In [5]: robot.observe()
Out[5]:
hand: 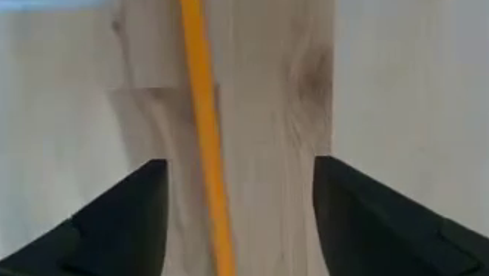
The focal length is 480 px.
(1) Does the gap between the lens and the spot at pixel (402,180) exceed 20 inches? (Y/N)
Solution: N
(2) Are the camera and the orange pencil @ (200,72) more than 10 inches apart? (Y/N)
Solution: N
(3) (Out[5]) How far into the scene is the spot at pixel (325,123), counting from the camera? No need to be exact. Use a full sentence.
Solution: The estimated depth of the spot at pixel (325,123) from the camera is 8 inches.
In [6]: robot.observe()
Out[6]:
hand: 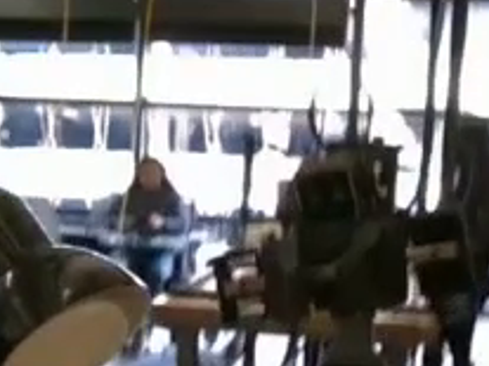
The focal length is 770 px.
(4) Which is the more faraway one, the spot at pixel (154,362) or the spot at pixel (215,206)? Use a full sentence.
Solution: Of the two, the spot at pixel (154,362) and the spot at pixel (215,206), the farther is the spot at pixel (215,206).
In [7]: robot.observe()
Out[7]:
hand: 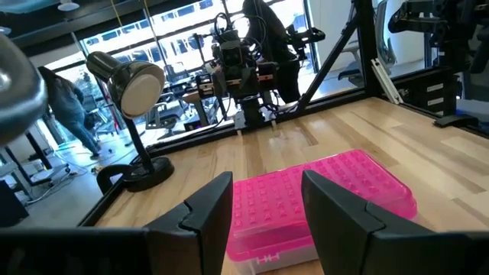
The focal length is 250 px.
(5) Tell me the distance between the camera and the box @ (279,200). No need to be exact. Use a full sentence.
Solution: From the look of it, the box @ (279,200) is 12 inches from the camera.
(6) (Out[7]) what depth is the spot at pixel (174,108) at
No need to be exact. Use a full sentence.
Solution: The camera is separated from the spot at pixel (174,108) by 147 inches.
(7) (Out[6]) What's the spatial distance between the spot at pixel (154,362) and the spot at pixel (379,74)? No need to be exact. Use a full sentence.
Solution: The spot at pixel (154,362) and the spot at pixel (379,74) sit about 98 inches from each other.
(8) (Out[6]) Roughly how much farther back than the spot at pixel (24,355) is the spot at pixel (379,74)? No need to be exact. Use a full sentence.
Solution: Relative to the spot at pixel (24,355), the spot at pixel (379,74) is further back by 165 inches.
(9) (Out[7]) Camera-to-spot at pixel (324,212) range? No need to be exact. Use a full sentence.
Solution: The camera's distance to the spot at pixel (324,212) comes out to 3 inches.
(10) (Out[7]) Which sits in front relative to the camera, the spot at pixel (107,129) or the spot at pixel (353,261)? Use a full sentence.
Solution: Looking at the spot at pixel (107,129) and the spot at pixel (353,261), the camera sits closer to the spot at pixel (353,261).
